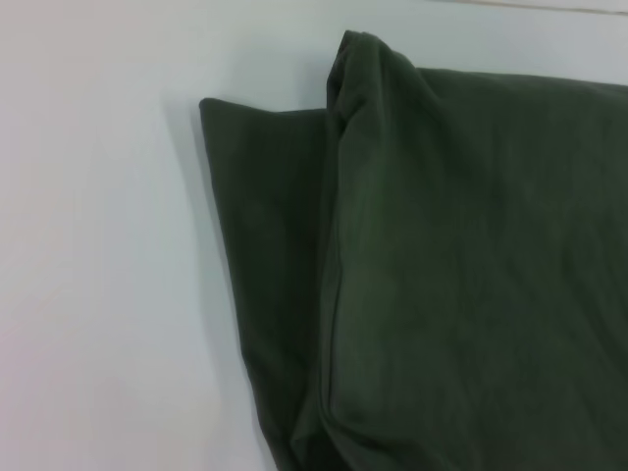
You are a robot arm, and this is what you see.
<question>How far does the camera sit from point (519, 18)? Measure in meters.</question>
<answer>Around 0.322 m.</answer>
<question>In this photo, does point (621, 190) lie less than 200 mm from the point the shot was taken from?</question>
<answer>No</answer>
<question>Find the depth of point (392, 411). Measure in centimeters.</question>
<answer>Estimated at 21.5 cm.</answer>
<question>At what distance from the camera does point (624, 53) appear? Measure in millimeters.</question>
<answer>Close to 334 mm.</answer>
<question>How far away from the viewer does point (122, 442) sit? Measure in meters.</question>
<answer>0.195 m from the camera.</answer>
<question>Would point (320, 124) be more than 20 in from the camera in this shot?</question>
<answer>No</answer>
